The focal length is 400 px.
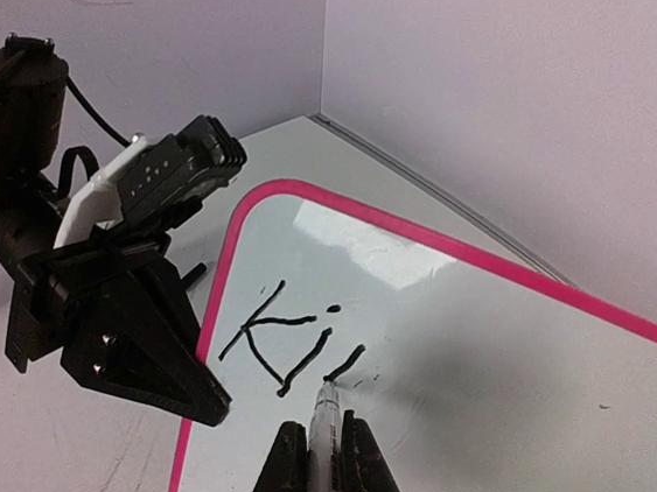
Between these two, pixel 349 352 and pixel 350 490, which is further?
pixel 349 352

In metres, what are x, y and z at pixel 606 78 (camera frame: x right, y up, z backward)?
(0.296, 0.175, -0.331)

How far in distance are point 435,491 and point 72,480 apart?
1.009 ft

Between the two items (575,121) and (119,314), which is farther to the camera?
(575,121)

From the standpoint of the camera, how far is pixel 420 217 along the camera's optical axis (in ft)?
1.702

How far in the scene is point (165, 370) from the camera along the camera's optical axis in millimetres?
165

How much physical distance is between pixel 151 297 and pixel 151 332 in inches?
1.06

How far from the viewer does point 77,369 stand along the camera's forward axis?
0.166 meters

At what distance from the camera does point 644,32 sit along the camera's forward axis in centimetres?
27.1

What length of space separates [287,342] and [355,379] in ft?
0.102

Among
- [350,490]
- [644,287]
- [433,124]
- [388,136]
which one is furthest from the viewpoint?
[388,136]

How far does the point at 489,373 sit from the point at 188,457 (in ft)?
0.524

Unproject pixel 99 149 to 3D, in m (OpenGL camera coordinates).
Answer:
(-0.320, 0.133, -0.489)

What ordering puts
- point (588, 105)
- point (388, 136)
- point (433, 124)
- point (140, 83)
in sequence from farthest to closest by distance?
point (388, 136) > point (433, 124) > point (140, 83) > point (588, 105)

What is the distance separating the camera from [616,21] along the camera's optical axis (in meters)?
0.290

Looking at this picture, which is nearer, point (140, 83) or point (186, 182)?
point (186, 182)

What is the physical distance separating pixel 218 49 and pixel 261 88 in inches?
4.36

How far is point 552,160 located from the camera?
42.9cm

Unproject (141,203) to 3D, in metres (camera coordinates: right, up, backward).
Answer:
(-0.075, 0.017, -0.149)

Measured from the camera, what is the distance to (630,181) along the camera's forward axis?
357 mm

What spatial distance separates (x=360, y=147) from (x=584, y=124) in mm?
367

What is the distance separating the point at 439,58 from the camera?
489 mm

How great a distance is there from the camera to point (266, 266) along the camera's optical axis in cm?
15.9
